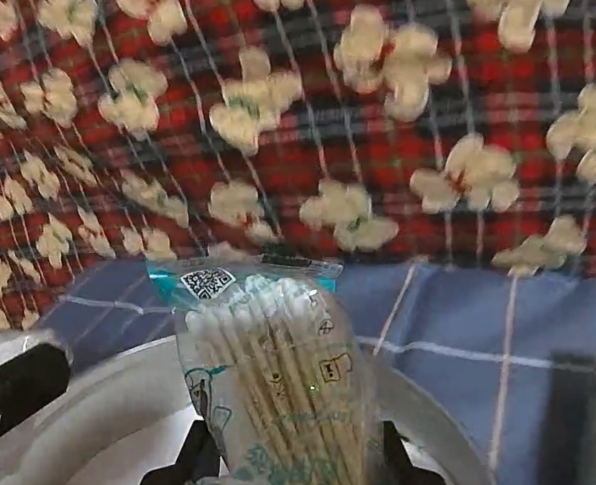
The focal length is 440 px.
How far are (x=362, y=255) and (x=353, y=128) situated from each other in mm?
115

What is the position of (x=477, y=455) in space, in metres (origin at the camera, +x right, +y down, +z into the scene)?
(0.066, 0.075, 0.137)

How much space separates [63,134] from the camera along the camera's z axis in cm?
39.3

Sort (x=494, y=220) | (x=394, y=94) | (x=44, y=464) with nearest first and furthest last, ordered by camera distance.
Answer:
(x=44, y=464) < (x=394, y=94) < (x=494, y=220)

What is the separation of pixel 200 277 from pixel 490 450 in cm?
18.4

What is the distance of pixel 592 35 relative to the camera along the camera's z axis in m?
0.203

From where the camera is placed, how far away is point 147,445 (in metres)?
0.246

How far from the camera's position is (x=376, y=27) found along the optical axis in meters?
0.251

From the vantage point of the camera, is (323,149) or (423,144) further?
(323,149)

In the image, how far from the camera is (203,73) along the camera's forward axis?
0.309 m

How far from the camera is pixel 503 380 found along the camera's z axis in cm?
24.5

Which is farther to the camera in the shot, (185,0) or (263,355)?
(185,0)

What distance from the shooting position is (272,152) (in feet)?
1.094

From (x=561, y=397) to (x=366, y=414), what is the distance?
19.7cm

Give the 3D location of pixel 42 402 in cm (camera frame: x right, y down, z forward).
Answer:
(-8.2, 4.8, 11.8)

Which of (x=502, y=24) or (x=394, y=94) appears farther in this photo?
(x=394, y=94)

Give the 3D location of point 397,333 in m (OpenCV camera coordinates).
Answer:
(0.070, 0.063, 0.301)

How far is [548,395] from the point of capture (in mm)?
225

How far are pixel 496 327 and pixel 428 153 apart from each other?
0.424 feet

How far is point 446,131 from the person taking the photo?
278mm

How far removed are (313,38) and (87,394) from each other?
0.265 m

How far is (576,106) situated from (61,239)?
600 mm

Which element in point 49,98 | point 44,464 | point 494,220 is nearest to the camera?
point 44,464
